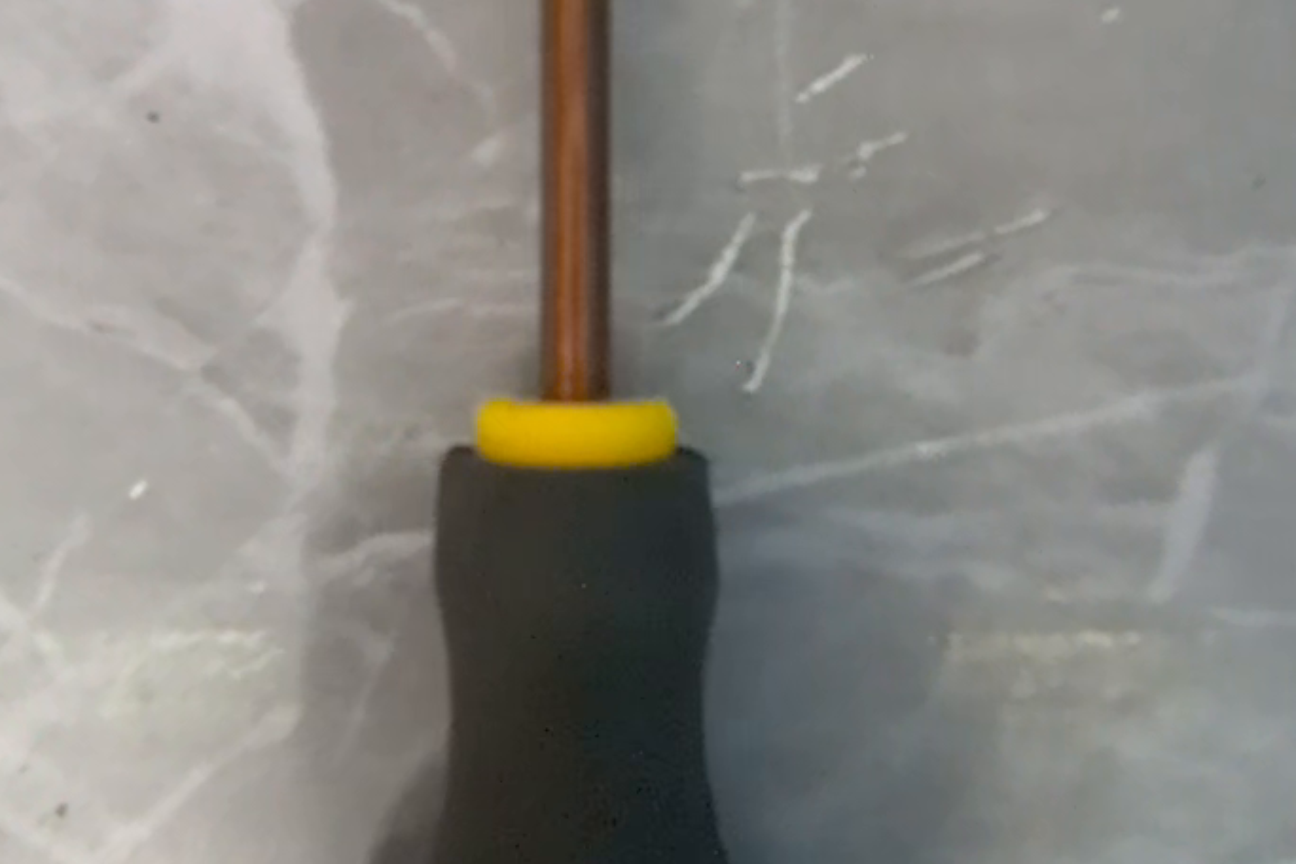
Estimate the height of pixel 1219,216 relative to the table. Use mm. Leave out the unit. 0
